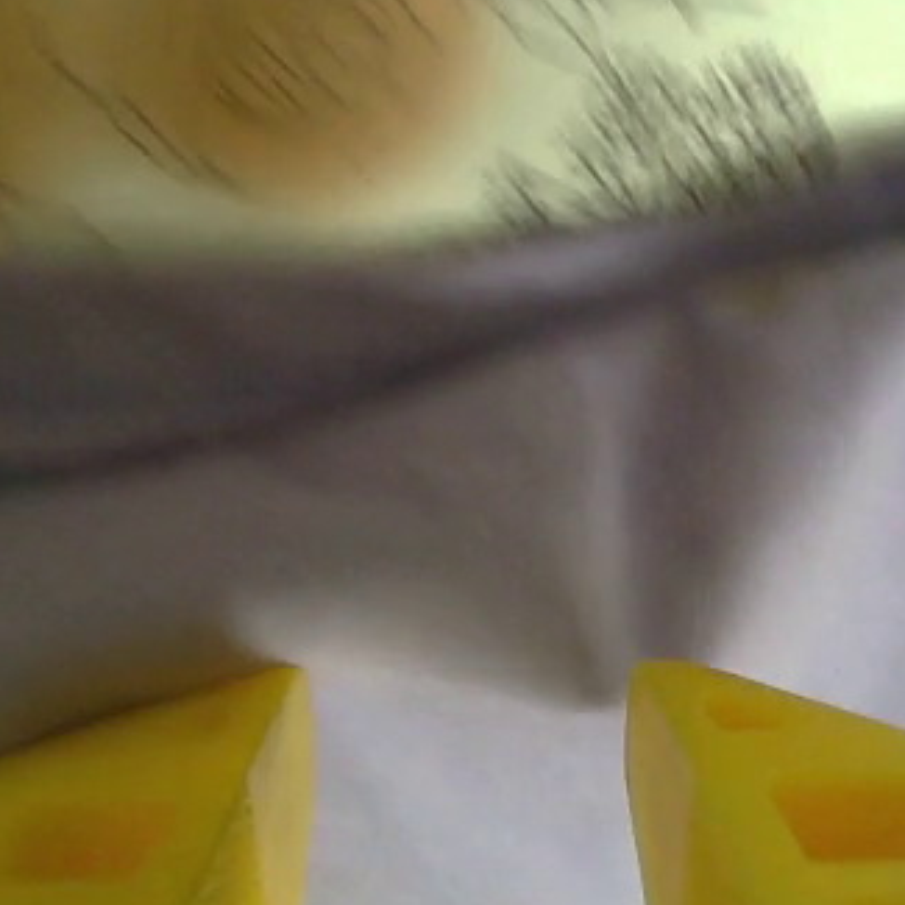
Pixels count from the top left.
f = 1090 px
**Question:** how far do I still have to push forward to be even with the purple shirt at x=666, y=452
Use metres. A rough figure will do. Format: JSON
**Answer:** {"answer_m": 0.03}

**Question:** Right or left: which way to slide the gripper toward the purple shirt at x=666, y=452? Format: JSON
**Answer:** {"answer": "right"}

